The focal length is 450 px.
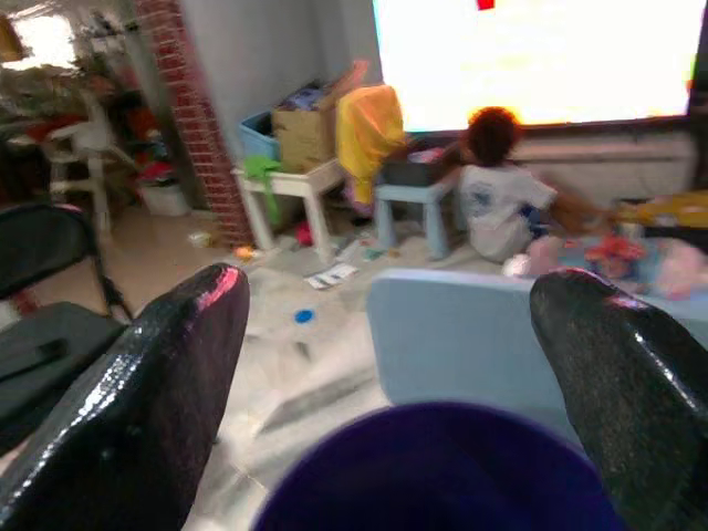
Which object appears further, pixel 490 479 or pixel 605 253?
pixel 605 253

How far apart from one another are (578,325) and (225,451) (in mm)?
1185

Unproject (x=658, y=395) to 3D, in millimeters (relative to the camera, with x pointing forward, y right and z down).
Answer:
(62, 42, 19)

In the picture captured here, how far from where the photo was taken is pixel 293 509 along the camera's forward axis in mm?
347

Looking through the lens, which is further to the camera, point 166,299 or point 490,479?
point 490,479

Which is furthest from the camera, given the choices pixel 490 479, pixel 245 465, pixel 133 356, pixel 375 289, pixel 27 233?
pixel 245 465

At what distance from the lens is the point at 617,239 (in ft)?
4.004

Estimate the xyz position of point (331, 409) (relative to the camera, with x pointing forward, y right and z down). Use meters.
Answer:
(1.156, -0.059, 0.387)

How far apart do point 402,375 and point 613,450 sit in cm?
48.5

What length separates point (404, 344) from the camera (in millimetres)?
526

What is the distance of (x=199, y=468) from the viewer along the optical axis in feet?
0.249

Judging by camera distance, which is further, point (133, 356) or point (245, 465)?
point (245, 465)

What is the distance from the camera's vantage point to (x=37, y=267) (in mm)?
863

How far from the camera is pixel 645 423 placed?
6.5 cm

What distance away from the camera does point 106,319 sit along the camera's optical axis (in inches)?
40.48

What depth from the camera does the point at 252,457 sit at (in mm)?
1081

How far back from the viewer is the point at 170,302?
74 mm

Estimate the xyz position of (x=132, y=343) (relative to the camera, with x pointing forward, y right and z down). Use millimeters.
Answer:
(64, -32, 12)

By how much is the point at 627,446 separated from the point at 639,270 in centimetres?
126.8

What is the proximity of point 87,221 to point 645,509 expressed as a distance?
101.2 centimetres

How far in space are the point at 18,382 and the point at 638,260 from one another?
1441 mm

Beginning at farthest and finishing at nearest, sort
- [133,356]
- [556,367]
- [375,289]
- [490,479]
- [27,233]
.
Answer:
[27,233], [375,289], [490,479], [556,367], [133,356]

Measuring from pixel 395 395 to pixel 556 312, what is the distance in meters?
0.500
